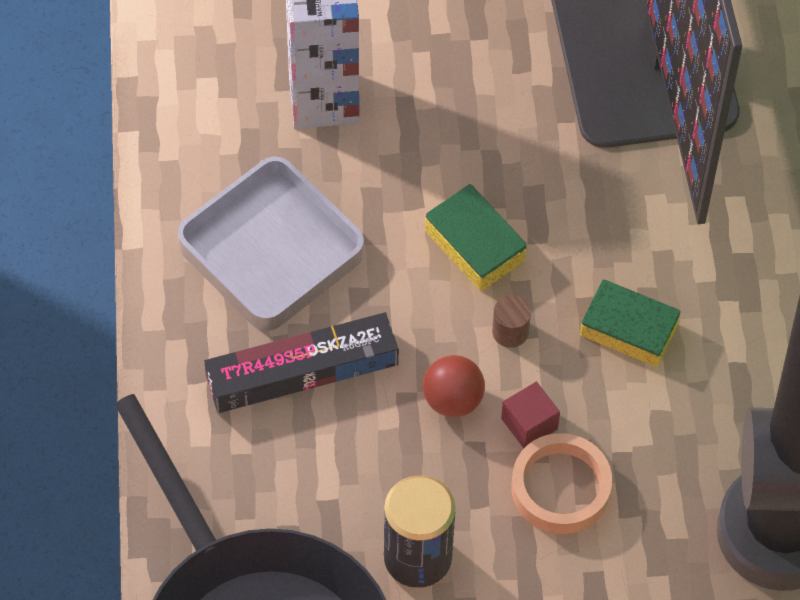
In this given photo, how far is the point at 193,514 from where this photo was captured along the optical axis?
9.064ft

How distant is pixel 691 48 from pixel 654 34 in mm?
186

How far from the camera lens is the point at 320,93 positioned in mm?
2974

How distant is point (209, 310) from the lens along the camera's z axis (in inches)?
115.19

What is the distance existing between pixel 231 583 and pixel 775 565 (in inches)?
20.49

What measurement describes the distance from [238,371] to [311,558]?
8.23 inches

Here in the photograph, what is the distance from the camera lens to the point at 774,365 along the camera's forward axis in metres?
2.904

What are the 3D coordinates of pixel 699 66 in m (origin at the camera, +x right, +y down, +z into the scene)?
(0.286, -0.223, 2.768)

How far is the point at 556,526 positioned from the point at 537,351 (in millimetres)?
200

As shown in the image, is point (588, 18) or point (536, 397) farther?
point (588, 18)

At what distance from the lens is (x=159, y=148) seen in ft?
9.896

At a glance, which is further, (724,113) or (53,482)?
(53,482)

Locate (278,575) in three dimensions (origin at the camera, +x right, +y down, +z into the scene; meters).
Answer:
(-0.117, 0.265, 2.784)

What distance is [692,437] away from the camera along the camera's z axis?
2.864m

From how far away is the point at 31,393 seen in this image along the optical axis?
365.4cm

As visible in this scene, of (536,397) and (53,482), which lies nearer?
(536,397)

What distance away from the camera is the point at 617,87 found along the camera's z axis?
3047 millimetres
